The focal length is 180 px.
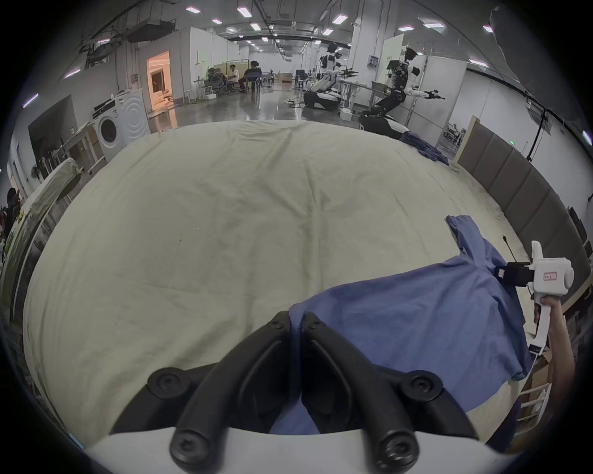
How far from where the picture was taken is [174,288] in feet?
0.583

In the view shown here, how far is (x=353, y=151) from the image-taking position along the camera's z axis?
49.1 cm

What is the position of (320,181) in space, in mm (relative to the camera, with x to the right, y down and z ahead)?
(49, -115, 348)

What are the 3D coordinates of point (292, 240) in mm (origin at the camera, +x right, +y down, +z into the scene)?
(-6, 4, 243)

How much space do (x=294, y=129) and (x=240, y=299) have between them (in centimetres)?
61.6

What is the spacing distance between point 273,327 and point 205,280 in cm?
14.2

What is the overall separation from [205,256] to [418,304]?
0.279m

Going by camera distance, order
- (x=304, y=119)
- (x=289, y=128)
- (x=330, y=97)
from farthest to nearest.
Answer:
(x=330, y=97)
(x=304, y=119)
(x=289, y=128)

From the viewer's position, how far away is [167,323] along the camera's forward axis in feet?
0.492

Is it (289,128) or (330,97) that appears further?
(330,97)

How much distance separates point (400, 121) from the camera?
267.0cm

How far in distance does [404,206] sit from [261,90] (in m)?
6.524

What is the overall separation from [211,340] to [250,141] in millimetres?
516

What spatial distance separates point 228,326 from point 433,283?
274 mm

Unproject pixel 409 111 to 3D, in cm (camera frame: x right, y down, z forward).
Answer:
(216.3, -242.8, 232.8)

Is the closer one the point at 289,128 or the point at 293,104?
the point at 289,128

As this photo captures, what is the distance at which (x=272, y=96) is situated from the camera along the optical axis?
396.2 cm

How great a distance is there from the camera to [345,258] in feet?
0.768

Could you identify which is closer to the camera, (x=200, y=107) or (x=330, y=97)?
(x=330, y=97)

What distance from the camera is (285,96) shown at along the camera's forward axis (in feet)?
13.204

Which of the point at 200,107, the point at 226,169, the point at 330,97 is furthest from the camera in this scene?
the point at 200,107

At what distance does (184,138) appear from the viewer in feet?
1.650

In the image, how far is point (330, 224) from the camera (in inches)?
10.70
